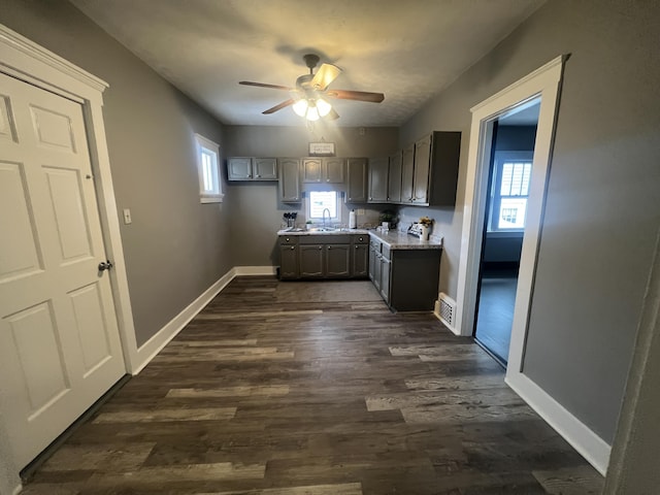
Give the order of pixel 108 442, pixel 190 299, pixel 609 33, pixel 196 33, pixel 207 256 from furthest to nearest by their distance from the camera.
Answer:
pixel 207 256, pixel 190 299, pixel 196 33, pixel 108 442, pixel 609 33

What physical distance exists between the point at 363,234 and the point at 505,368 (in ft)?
9.04

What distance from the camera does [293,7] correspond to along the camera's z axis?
5.65 feet

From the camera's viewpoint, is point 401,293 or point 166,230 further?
point 401,293

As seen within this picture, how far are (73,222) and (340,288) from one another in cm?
325

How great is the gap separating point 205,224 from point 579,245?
157 inches

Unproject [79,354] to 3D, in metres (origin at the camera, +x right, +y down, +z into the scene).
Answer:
(-1.71, 0.73, 1.79)

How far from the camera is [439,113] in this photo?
3170 mm

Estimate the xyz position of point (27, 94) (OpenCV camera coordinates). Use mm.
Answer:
(-1697, -858, 1466)

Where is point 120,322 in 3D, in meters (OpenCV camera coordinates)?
(-1.71, 0.61, 2.13)

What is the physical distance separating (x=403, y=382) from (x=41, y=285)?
2.50m

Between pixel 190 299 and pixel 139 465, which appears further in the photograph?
pixel 190 299

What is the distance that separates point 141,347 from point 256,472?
162 cm

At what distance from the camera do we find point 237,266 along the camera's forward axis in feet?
16.4

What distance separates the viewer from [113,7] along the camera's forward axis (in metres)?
1.74

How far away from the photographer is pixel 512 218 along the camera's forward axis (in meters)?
5.14

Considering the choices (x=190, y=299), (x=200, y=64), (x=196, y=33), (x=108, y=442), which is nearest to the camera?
(x=108, y=442)

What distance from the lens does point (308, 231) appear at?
4609 mm

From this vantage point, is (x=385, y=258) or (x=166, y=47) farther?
(x=385, y=258)

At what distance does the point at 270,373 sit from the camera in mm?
2193

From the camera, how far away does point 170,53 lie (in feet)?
7.43

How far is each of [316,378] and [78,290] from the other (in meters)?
1.82

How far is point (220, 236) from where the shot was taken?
4371mm
